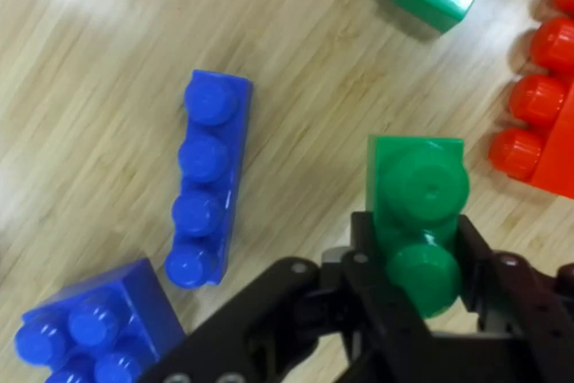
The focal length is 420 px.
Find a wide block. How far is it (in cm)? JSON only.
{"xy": [103, 328], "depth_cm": 22.0}
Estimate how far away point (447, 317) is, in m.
0.285
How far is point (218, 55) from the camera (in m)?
0.249
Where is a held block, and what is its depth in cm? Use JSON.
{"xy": [422, 191], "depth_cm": 13.8}
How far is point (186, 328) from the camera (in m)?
0.282
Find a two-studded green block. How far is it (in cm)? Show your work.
Location: (422, 217)
Opposite edges: (373, 223), (456, 230)
Span in pixels = √((456 − 373)² + (230 − 223)²) = 83 px
Real span ≈ 3.0 cm
Depth = focal length × real span ÷ span in pixels = 420 × 3.0 ÷ 83 = 15.2 cm
